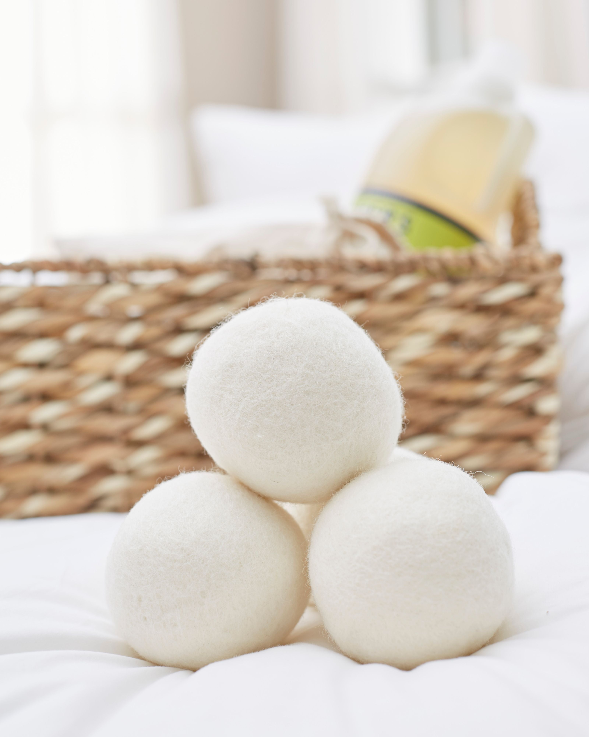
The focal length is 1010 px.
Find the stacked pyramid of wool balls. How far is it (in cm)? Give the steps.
Position in the image: (328, 460)
Endpoints: (189, 419), (507, 607)
Size in the image = √((507 - 189)² + (607 - 419)²) = 369 px
True size ≈ 12.9 cm
Depth = focal length · true size / size in the image = 1010 · 12.9 / 369 = 35.3 cm
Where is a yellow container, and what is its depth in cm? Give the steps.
Position in the image: (451, 169)
Endpoints: (390, 229), (512, 105)
Size in the image = √((512 - 390)² + (229 - 105)²) = 174 px
True size ≈ 10.7 cm
Depth = focal length · true size / size in the image = 1010 · 10.7 / 174 = 62.1 cm
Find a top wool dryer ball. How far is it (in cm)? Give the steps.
Position in the image: (294, 399)
Endpoints: (194, 360), (397, 439)
Size in the image = √((397 - 194)² + (439 - 360)²) = 218 px
True size ≈ 7.7 cm
Depth = focal length · true size / size in the image = 1010 · 7.7 / 218 = 35.7 cm
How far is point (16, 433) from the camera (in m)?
0.480
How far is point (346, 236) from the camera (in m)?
0.542
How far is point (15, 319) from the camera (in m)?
0.475
